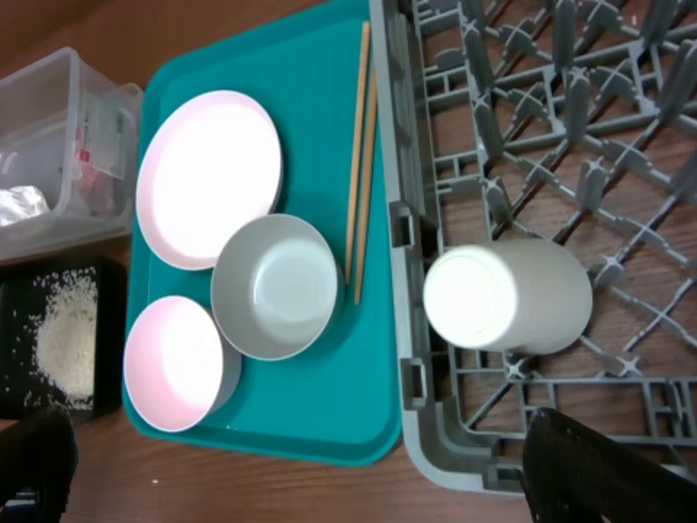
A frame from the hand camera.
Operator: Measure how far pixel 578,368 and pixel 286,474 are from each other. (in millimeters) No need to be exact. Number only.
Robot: 247
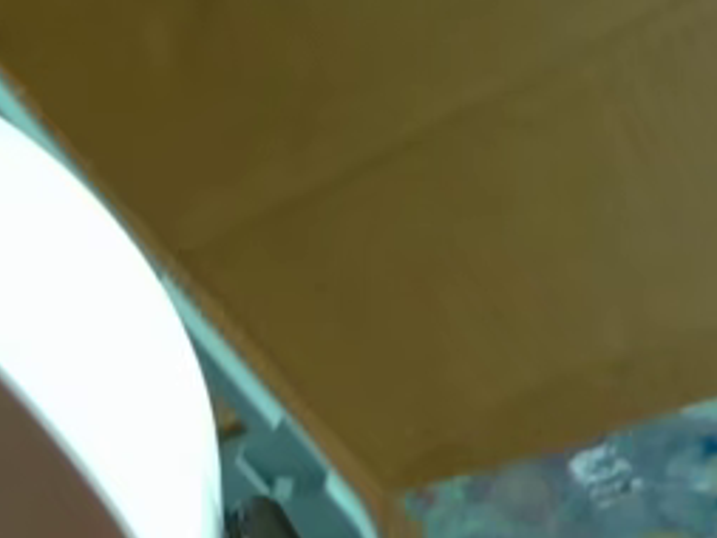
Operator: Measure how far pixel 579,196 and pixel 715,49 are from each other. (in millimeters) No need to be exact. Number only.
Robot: 88
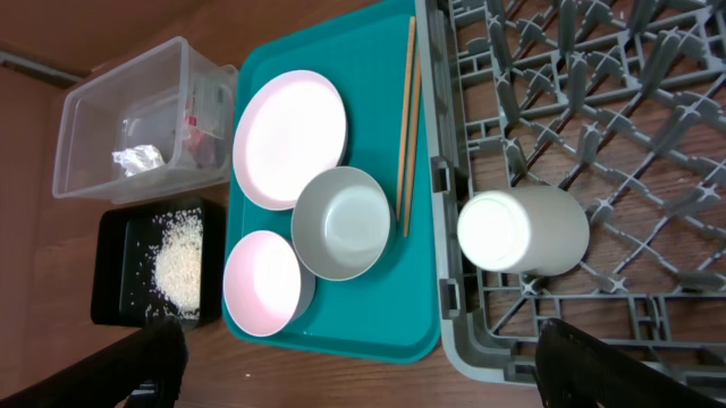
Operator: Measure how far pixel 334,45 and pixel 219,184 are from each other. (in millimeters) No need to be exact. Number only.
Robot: 261
